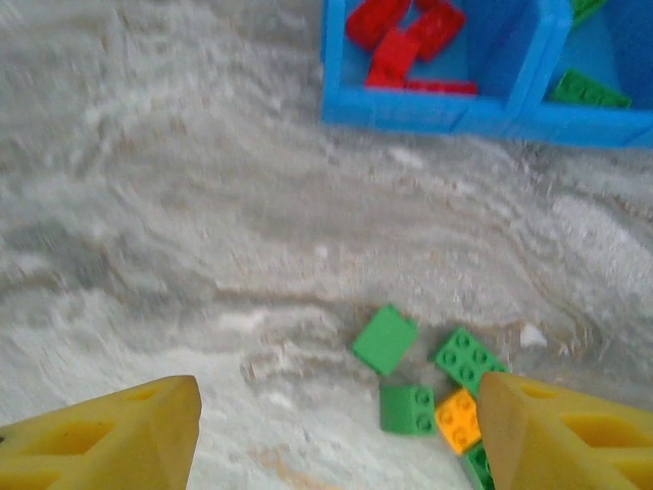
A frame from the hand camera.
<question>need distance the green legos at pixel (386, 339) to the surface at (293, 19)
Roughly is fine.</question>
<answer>Estimated: 32 cm.</answer>
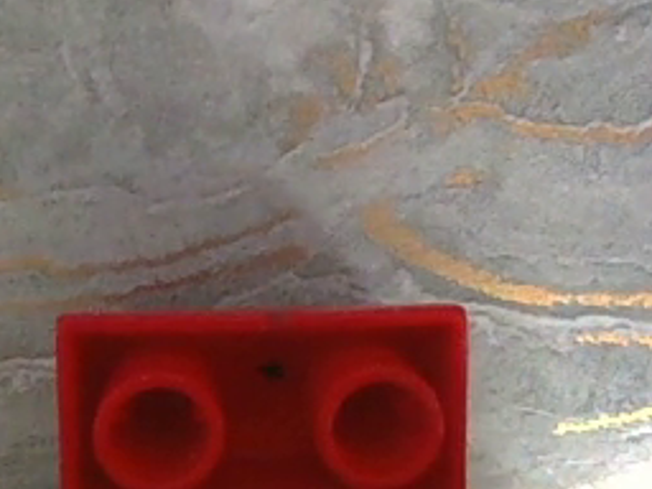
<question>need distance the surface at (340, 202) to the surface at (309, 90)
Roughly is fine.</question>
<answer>Estimated: 1 cm.</answer>
